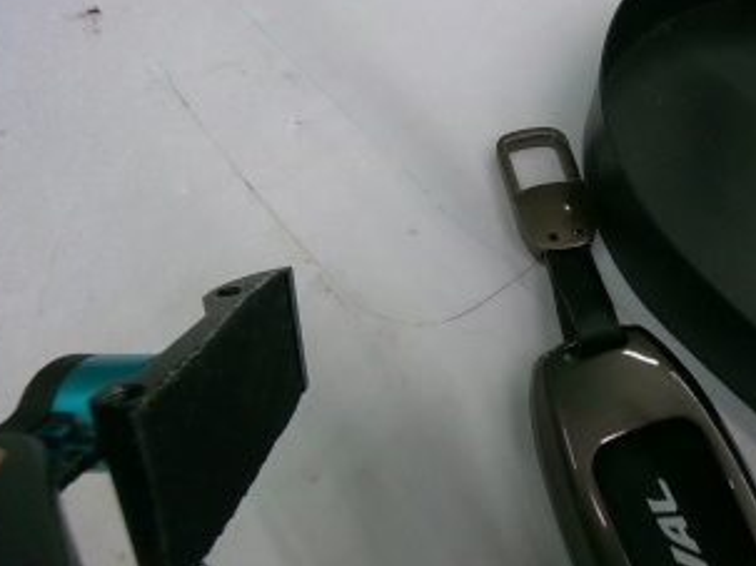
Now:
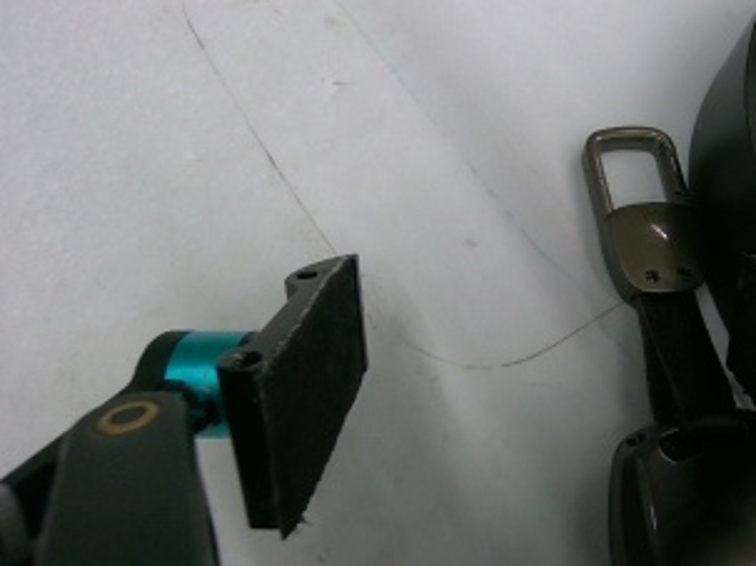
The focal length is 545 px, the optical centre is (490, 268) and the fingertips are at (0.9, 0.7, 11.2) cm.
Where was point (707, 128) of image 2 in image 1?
[590, 123]
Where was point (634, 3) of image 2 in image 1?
[532, 34]
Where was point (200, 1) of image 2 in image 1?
[182, 71]
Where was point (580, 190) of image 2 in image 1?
[496, 181]
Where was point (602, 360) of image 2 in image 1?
[523, 308]
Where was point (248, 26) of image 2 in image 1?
[221, 86]
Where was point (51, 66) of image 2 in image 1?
[67, 133]
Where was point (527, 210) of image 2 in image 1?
[456, 201]
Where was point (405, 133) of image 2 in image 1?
[354, 154]
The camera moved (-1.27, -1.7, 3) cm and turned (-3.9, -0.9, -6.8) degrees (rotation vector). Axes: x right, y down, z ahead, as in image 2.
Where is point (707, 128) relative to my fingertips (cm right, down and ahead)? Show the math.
Same point in image 1: (590, 123)
Lens distortion: small
With the camera's turn undone = (590, 123) rotated by (3.9, 0.9, 6.8) degrees = (620, 96)
Shift in x = 620 − 707 = -87 px
Pixels from centre = 620 − 490 = 130 px
Depth = (focal length × move right − pixels from centre × move ahead) / shift = (545 × (-1.27) − 130 × 3) / (-87) = (-692.15 − 390) / (-87) = -1082.15 / (-87) = 12.4 cm
Right of the camera = (x − centre x) × depth / focal length = (707 − 490) × 12.4 / 545 = 4.9 cm
Down from the camera = (y − centre y) × depth / focal length = (128 − 268) × 12.4 / 545 = -3.2 cm
From the fingertips = (right, down, depth) − fingertips = (4.9, -3.2, 12.4) − (0.9, 0.7, 11.2) = (4.0, -3.9, 1.2) cm
Would closing now pinch that exact spot? no
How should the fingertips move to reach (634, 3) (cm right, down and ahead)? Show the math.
Same point in image 1: (532, 34)
Lens distortion: small
With the camera's turn undone = (532, 34) rotated by (3.9, 0.9, 6.8) degrees = (573, -4)
Shift in x = 573 − 634 = -61 px
Pixels from centre = 573 − 490 = 83 px
Depth = (focal length × move right − pixels from centre × move ahead) / shift = (545 × (-1.27) − 83 × 3) / (-61) = (-692.15 − 249) / (-61) = -941.15 / (-61) = 15.4 cm
Right of the camera = (x − centre x) × depth / focal length = (634 − 490) × 15.4 / 545 = 4.1 cm
Down from the camera = (y − centre y) × depth / focal length = (3 − 268) × 15.4 / 545 = -7.5 cm
From the fingertips = (right, down, depth) − fingertips = (4.1, -7.5, 15.4) − (0.9, 0.7, 11.2) = (3.2, -8.2, 4.2) cm
Would closing now pinch that exact spot? no
